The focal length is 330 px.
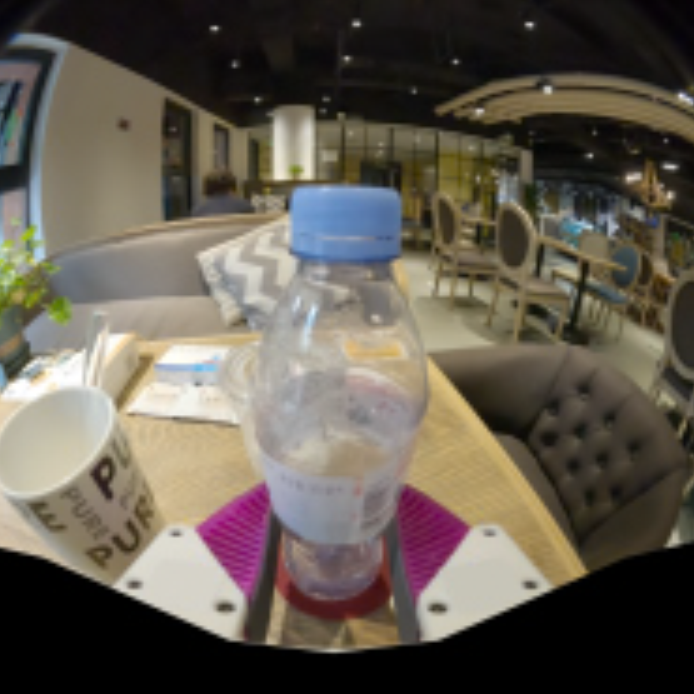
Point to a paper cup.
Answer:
(73, 470)

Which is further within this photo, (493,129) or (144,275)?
(493,129)

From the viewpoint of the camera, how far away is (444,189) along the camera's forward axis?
587.6 centimetres

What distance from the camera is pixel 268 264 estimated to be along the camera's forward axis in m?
1.095

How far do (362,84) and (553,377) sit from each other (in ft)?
16.772

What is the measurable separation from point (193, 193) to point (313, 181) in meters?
1.736

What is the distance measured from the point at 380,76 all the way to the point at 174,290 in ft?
15.315

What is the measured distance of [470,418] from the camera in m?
0.337

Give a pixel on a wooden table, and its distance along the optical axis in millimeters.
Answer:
(478, 444), 301 millimeters

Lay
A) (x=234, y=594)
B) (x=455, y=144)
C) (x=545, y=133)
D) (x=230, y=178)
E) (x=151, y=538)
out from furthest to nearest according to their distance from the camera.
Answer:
(x=455, y=144), (x=545, y=133), (x=230, y=178), (x=151, y=538), (x=234, y=594)

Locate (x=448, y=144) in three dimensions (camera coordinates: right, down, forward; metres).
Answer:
(2.070, -4.086, 5.445)

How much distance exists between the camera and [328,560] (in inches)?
4.71

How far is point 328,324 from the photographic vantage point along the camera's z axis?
7.7 cm

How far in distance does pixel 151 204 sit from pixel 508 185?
252.45 inches

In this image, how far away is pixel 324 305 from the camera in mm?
78

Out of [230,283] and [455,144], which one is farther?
[455,144]

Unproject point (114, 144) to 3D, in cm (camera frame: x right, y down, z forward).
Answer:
(-184.3, -165.5, 169.9)

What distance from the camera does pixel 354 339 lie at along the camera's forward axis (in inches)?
3.03

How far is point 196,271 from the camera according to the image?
1.286 metres
